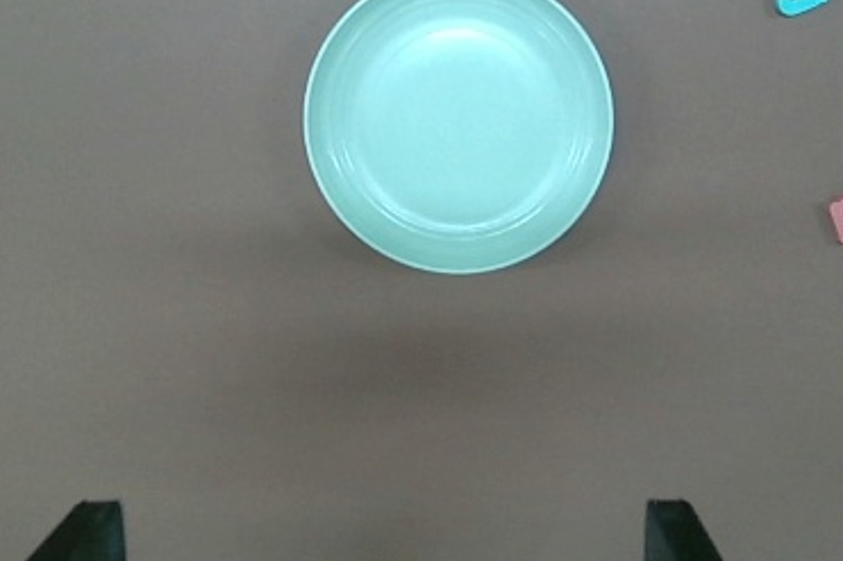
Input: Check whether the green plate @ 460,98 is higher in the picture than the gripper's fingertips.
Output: yes
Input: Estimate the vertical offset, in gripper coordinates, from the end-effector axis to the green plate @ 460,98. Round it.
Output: 0.08 meters up
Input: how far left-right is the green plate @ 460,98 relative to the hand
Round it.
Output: 0.02 meters to the right
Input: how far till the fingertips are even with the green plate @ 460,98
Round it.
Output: 0.42 meters
